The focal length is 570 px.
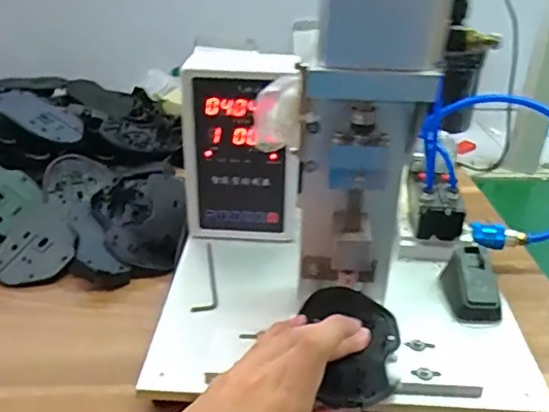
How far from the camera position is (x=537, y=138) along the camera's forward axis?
0.868 m

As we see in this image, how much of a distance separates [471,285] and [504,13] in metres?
0.527

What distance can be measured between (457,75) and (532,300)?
515 mm

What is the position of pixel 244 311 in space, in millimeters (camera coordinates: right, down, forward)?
(-26, 93, 503)

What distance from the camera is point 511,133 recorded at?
89.7 cm

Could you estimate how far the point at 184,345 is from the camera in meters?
0.452

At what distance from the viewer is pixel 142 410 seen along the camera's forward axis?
1.411 feet

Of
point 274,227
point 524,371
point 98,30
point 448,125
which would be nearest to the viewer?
point 524,371

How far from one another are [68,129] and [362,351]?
0.514 m

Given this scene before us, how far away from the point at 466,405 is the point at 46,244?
0.426 m

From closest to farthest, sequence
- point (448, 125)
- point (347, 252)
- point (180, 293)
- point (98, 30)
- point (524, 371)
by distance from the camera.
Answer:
point (347, 252) < point (524, 371) < point (180, 293) < point (448, 125) < point (98, 30)

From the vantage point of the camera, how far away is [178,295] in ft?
1.691

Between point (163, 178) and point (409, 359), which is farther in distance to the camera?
point (163, 178)

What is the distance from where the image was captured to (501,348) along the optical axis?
463 millimetres

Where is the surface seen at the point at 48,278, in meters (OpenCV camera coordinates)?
(-0.222, 0.071, 0.565)

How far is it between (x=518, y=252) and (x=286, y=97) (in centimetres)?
36.8

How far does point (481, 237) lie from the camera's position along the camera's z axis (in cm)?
57.7

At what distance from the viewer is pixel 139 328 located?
0.538 m

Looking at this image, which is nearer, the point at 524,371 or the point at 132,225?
the point at 524,371

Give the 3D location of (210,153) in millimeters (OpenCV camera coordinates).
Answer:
(-62, -51, 559)

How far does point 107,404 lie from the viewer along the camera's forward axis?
433 millimetres

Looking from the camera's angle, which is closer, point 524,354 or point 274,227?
point 524,354

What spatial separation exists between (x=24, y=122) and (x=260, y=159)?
0.330 metres
